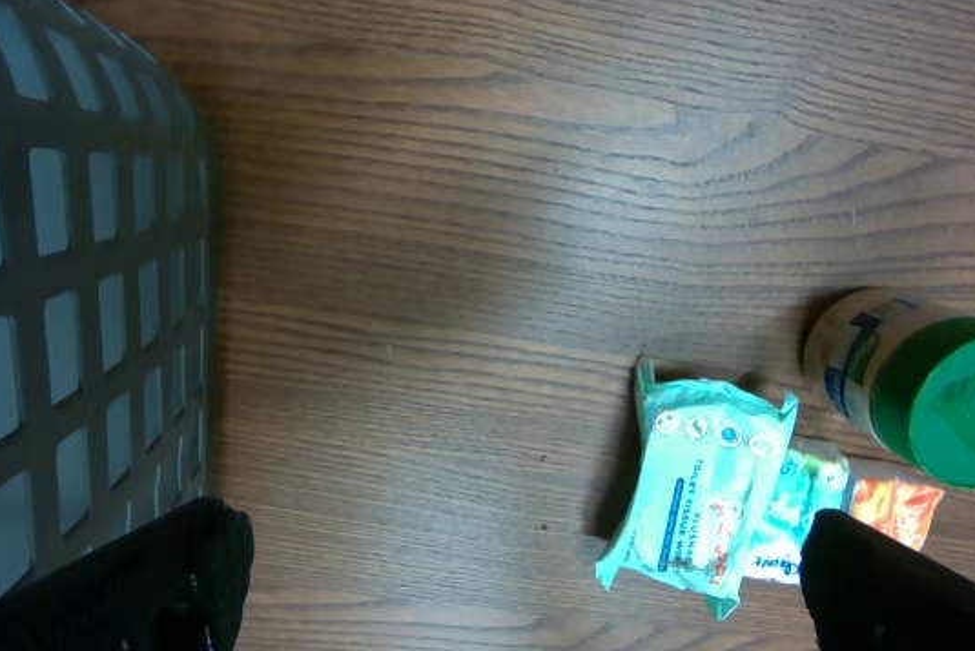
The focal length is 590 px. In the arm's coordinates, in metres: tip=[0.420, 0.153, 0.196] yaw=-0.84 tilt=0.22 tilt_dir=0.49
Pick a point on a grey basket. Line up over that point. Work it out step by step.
Grey basket: pixel (77, 183)
Where the gripper would land: (494, 296)
Gap right in the picture ≈ -0.105 m
Gap up in the picture ≈ 0.054 m
Picture right, in the arm's axes = (cos(yaw), sin(yaw)) = (cos(-0.84), sin(-0.84)) = (0.667, -0.745)
Picture up, in the arm's axes = (-sin(yaw), cos(yaw)) = (0.745, 0.667)
Move = gap right · picture right + gap up · picture up = -0.105 · (0.667, -0.745) + 0.054 · (0.745, 0.667) = (-0.030, 0.114) m
Goal = tip + move = (0.420, 0.153) + (-0.030, 0.114) = (0.390, 0.267) m
Distance to move = √((-0.030)² + 0.114²) = 0.118 m
Lined up already (within 0.02 m)? 0.118 ≥ 0.02, so no
